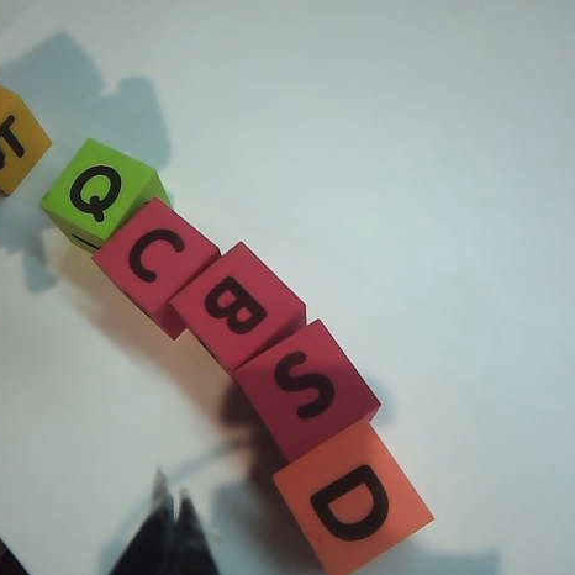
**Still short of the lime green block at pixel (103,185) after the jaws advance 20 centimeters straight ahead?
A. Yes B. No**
A

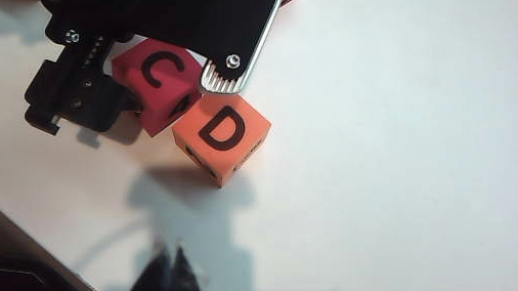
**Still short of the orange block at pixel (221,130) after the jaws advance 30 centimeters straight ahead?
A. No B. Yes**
A

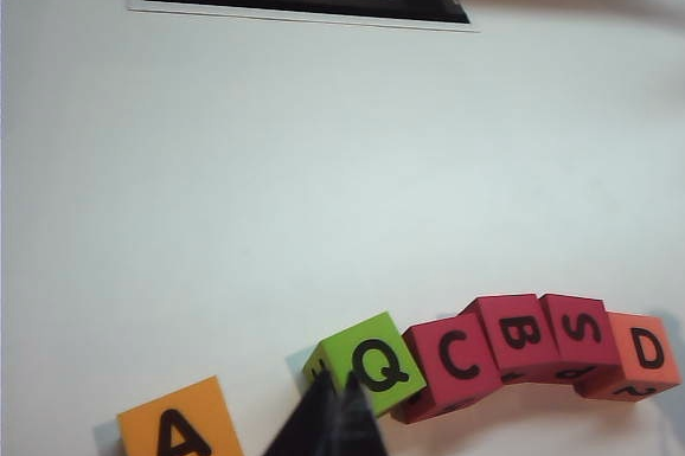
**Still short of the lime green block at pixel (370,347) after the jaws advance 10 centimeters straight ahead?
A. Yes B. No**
A

